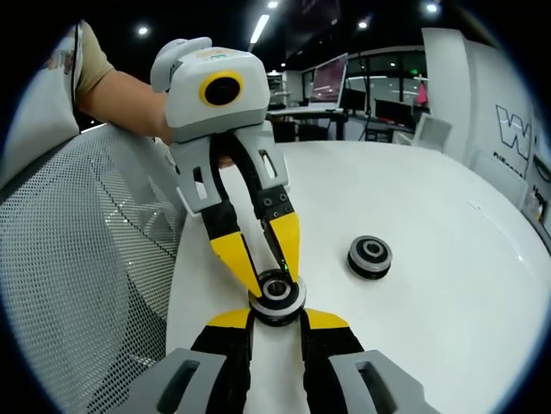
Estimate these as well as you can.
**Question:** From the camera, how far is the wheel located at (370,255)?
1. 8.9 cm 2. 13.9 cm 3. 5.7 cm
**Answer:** 2

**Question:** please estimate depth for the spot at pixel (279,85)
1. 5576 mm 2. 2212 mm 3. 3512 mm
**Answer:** 3

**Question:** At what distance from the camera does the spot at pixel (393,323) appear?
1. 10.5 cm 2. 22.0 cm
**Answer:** 1

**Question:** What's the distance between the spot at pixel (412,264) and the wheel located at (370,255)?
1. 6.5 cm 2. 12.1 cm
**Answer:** 1

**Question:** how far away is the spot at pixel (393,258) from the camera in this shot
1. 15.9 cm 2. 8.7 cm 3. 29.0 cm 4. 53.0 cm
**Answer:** 1

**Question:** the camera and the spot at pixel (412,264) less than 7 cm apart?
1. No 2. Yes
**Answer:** 1

